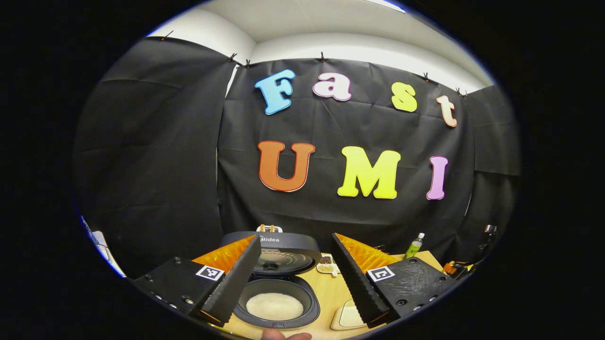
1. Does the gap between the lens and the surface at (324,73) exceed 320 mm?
Yes.
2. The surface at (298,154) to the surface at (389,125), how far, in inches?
roughly 21.0 in
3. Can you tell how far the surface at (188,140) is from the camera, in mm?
602 mm from the camera.
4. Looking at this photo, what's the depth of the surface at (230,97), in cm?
Roughly 77.5 cm.
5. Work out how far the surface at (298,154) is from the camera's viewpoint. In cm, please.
That's 77.7 cm.
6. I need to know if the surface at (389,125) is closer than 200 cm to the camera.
Yes.
